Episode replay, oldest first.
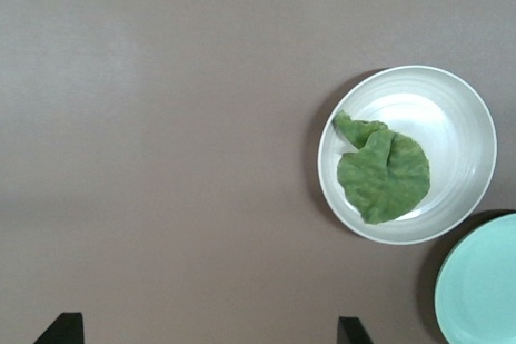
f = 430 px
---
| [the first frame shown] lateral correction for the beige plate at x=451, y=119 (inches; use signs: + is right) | 9.7 |
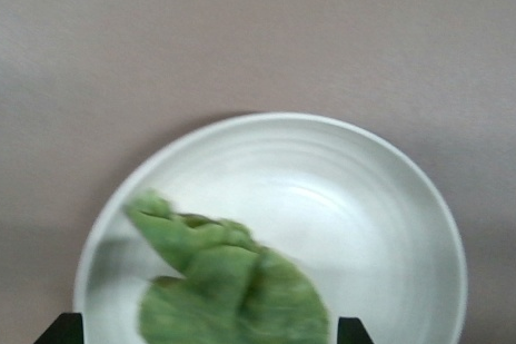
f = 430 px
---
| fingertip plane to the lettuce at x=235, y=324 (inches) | 2.3 |
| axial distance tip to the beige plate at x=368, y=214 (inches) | 2.7 |
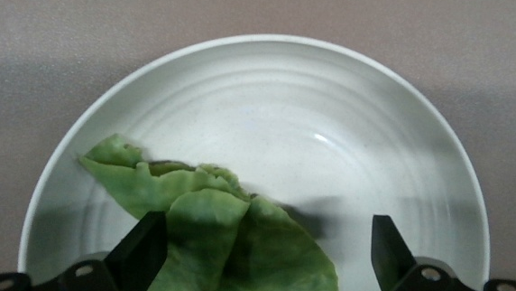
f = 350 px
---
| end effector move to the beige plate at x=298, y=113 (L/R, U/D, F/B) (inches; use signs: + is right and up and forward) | (0.5, 2.2, 0.1) |
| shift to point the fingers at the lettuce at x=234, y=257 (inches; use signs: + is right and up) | (-0.6, -0.3) |
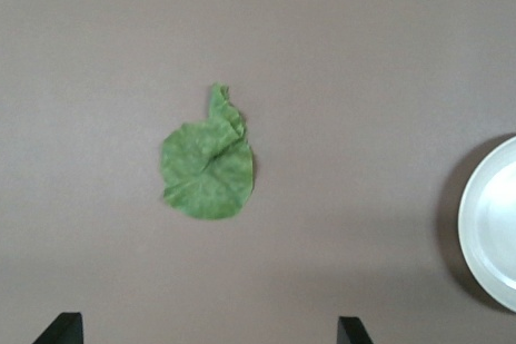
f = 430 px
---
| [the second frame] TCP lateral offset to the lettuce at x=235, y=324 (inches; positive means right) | 0.3 |
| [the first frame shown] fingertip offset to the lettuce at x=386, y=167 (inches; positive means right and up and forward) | (6.8, 1.7, 12.4) |
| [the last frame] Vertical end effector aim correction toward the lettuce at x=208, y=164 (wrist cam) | up |
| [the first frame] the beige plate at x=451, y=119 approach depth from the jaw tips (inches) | 12.6 |
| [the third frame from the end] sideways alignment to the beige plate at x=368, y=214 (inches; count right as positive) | 3.1 |
